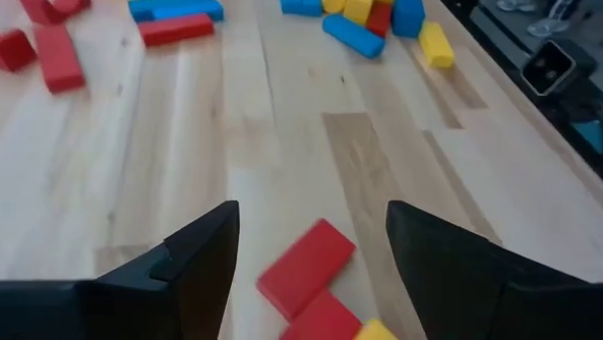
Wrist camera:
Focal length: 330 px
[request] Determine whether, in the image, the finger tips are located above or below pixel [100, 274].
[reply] above
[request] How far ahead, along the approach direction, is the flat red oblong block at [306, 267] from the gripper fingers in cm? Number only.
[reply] 6.7
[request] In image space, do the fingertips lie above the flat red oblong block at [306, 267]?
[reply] yes
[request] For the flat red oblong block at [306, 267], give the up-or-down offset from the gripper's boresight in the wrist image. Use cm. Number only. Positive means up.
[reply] -7.2
